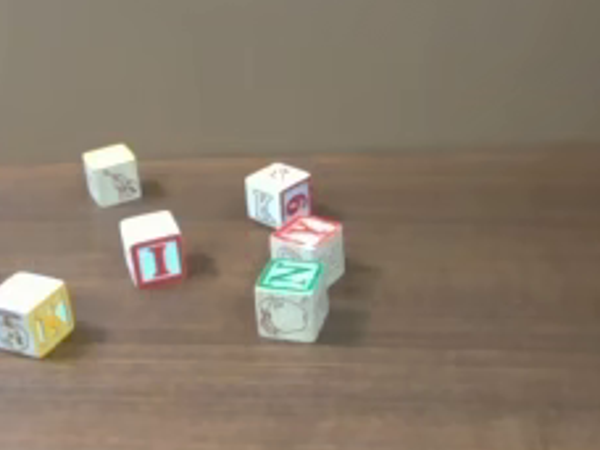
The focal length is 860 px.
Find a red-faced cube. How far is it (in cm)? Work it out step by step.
Location: (148, 232)
Endpoints: (146, 214), (160, 284)
Size in the image = √((160 − 146)² + (284 − 214)²) = 71 px
Physical size ≈ 4.0 cm
Distance from the camera = focal length × physical size ÷ size in the image = 860 × 4.0 ÷ 71 = 48.5 cm
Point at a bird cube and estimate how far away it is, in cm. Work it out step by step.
Location: (27, 303)
Endpoints: (28, 275), (28, 353)
Size in the image = 353 − 275 = 78 px
Physical size ≈ 4.0 cm
Distance from the camera = focal length × physical size ÷ size in the image = 860 × 4.0 ÷ 78 = 44.1 cm
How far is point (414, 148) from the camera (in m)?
0.626
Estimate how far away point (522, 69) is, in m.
0.596
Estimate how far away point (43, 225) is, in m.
0.563
